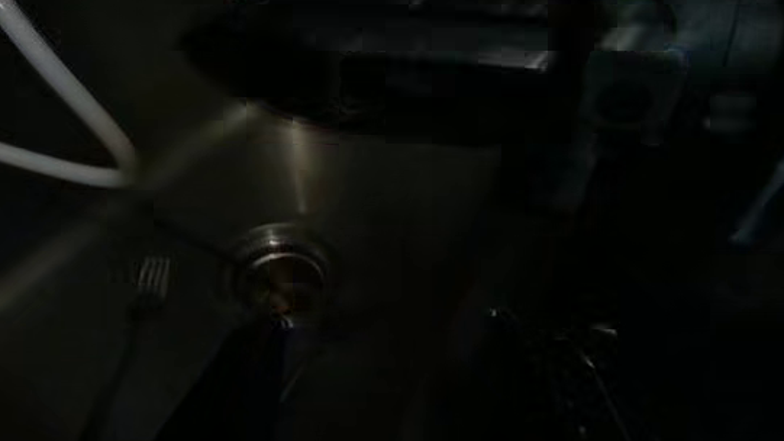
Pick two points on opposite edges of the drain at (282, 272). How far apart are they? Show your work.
Physical size ≈ 7.6 cm
Edges: (234, 257), (329, 287)
Apparent size = sqrt((329 - 234)^2 + (287 - 257)^2) = 100 px
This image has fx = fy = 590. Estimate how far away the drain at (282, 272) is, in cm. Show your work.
Distance from the camera = focal length * physical size / apparent size = 590 * 7.6 / 100 = 44.8 cm
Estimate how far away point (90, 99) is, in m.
0.248
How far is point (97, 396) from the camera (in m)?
0.348
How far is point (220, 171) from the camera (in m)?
0.500
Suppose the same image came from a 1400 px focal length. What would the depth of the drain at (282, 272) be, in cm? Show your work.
Distance from the camera = focal length * physical size / apparent size = 1400 * 7.6 / 100 = 106.4 cm
